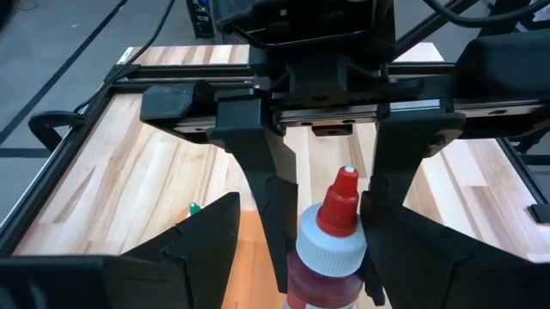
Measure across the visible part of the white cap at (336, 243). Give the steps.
Real size ≈ 2.5 cm
Endpoints: (298, 231), (364, 253)
Size in the image = sqrt((364 - 298)^2 + (253 - 231)^2) = 70 px
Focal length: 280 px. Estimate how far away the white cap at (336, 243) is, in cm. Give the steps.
Distance from the camera = focal length * real size / size in the image = 280 * 2.5 / 70 = 10.0 cm
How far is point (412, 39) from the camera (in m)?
0.488
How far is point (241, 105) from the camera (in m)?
0.127
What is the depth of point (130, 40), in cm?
248.3
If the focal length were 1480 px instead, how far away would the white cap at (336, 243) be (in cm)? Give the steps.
Distance from the camera = focal length * real size / size in the image = 1480 * 2.5 / 70 = 52.9 cm
